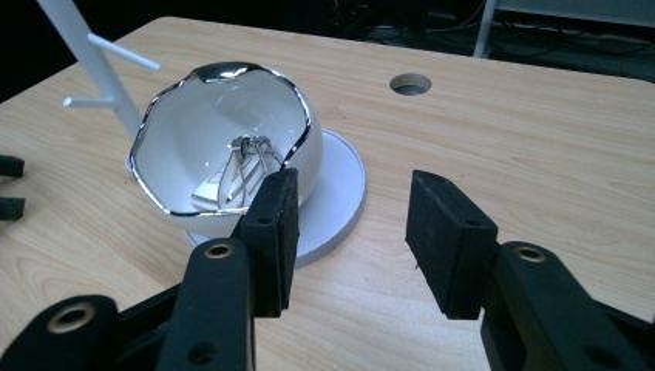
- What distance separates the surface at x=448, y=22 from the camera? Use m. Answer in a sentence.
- The estimated depth of the surface at x=448, y=22 from the camera is 1.727 m.
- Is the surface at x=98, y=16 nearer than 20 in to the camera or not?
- No
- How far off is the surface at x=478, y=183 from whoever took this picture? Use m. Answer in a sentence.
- From the viewpoint of this photo, the surface at x=478, y=183 is 0.293 m away.
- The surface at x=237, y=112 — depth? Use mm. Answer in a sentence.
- The surface at x=237, y=112 lies at roughly 293 mm from the camera.
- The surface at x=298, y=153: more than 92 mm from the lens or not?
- Yes
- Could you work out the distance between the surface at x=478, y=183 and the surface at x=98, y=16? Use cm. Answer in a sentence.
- Between the surface at x=478, y=183 and the surface at x=98, y=16, the distance is 103.7 cm.
